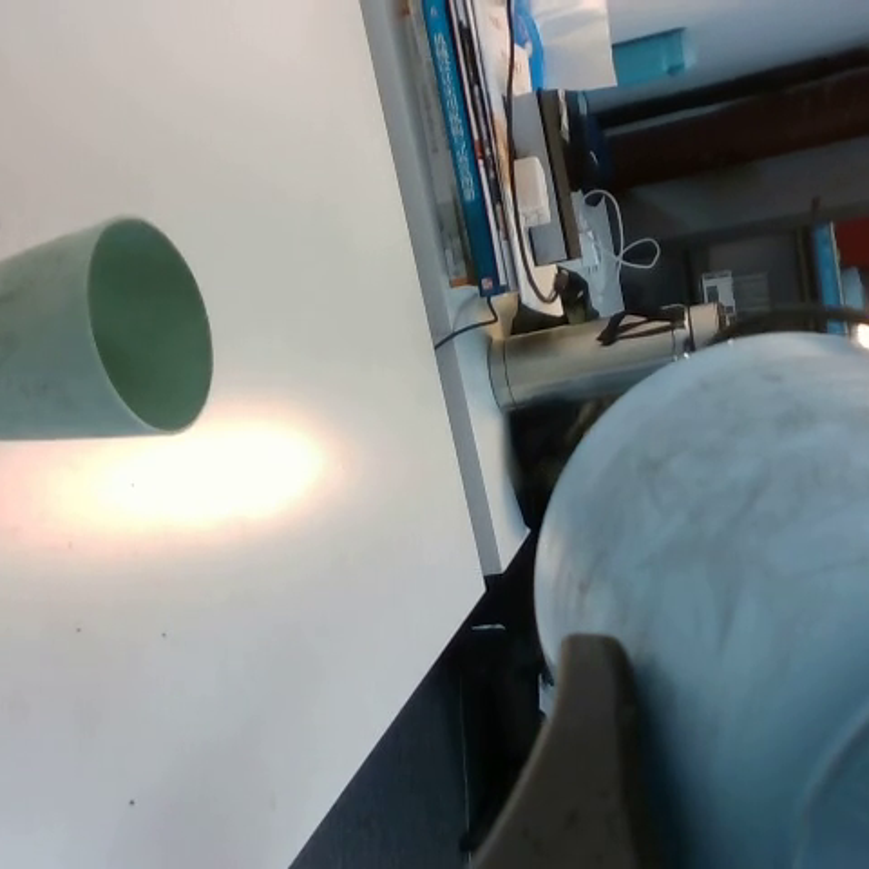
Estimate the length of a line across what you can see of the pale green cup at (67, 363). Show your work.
Actual span ≈ 6.8 cm
Endpoints: (62, 238), (70, 437)
Span in pixels = √((70 − 62)² + (437 − 238)²) = 199 px
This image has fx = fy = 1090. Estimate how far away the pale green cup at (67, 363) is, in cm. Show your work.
Depth = focal length × actual span / span in pixels = 1090 × 6.8 / 199 = 37.2 cm
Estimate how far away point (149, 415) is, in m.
0.420
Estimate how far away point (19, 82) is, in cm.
49.5
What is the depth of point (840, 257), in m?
2.492
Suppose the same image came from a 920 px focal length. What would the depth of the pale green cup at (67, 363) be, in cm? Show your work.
Depth = focal length × actual span / span in pixels = 920 × 6.8 / 199 = 31.4 cm
